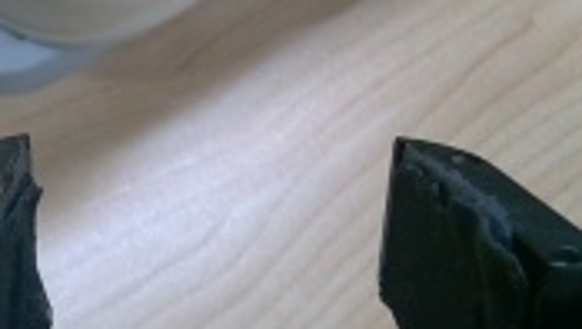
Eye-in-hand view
How far is point (214,51) to point (440,294)? I need it in meters. Number only.
0.161
Is point (440,294) at a shallower depth than point (264,201)? Yes or no?
Yes
How far back from the lens is point (161,78)? I need it in meters. Number only.
0.228
If you measured straight from point (161,78) to point (264,201) with a ruler, what would you get? I need it in meters. Number only.
0.051
Guess how far point (231,157) is from the lens. I need it in meters. Number only.
0.224
